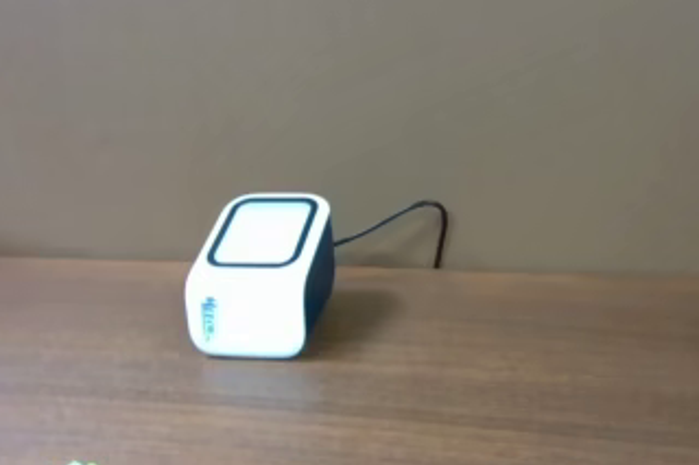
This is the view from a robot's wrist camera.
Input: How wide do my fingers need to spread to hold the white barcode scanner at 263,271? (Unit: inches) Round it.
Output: 4 in
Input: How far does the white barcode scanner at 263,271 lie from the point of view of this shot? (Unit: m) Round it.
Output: 0.50 m
